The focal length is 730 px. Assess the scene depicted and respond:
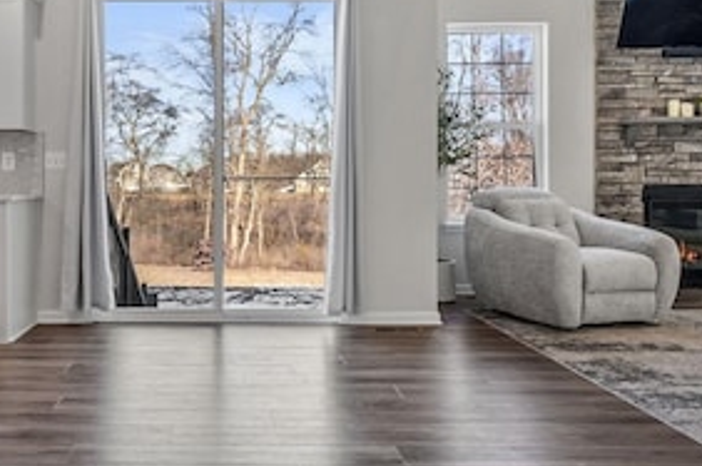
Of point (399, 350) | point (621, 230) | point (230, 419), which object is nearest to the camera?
point (230, 419)

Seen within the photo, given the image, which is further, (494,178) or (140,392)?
(494,178)

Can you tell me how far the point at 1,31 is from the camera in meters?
4.47

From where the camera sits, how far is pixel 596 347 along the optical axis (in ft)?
16.0

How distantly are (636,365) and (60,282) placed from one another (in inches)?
143

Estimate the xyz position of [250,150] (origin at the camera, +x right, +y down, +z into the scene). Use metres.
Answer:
(-0.75, -0.60, 5.24)

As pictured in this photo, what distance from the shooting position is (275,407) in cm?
334

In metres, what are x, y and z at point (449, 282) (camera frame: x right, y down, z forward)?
(0.75, 0.39, 6.27)

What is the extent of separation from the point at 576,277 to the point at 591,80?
2.33m

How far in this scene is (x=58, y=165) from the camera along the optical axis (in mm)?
4918

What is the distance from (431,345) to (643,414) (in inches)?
55.5

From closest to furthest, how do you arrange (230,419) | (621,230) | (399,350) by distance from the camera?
(230,419) < (399,350) < (621,230)

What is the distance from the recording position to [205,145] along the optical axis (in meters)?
5.17

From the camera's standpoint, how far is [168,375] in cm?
378

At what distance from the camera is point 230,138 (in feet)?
17.1

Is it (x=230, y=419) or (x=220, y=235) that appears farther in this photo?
(x=220, y=235)

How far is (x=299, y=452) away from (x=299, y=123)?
2976mm

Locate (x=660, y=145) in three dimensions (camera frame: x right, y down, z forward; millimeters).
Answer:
(2643, -799, 7004)

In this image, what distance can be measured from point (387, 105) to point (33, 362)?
291 centimetres

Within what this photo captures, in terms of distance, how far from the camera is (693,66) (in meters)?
7.00

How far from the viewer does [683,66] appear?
699 centimetres

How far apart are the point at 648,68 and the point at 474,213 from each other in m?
2.21

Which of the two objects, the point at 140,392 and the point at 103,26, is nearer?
the point at 140,392
